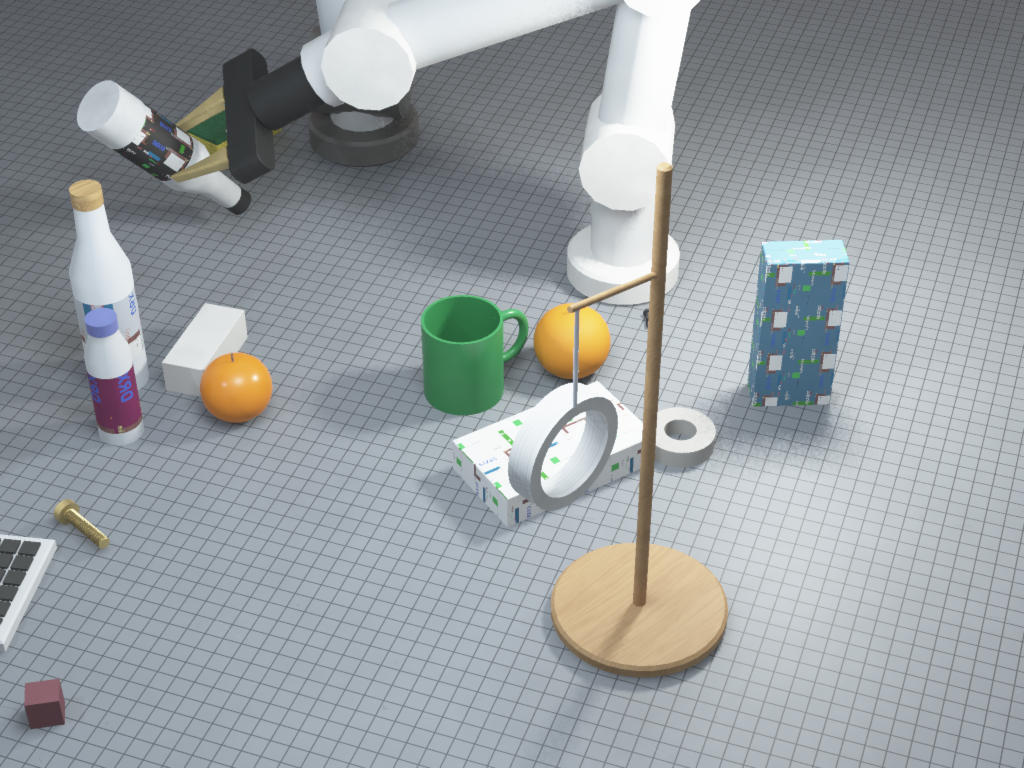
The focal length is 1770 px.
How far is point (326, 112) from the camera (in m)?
2.140
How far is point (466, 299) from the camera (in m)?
1.787
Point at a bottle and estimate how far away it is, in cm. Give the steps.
Position in the image: (103, 273)
Endpoints: (72, 291), (132, 281)
Size in the image = √((132 − 72)² + (291 − 281)²) = 61 px
True size ≈ 5.8 cm
Distance = focal length × true size / size in the image = 1770 × 5.8 / 61 = 168.3 cm
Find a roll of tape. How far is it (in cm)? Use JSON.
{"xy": [684, 448], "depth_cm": 171.1}
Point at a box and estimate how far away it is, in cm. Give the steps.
Position in the image: (797, 322)
Endpoints: (754, 319), (840, 327)
Size in the image = √((840 − 754)² + (327 − 319)²) = 86 px
True size ≈ 8.5 cm
Distance = focal length × true size / size in the image = 1770 × 8.5 / 86 = 174.9 cm
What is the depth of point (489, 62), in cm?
234.9
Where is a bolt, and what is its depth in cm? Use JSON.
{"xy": [72, 516], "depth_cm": 164.4}
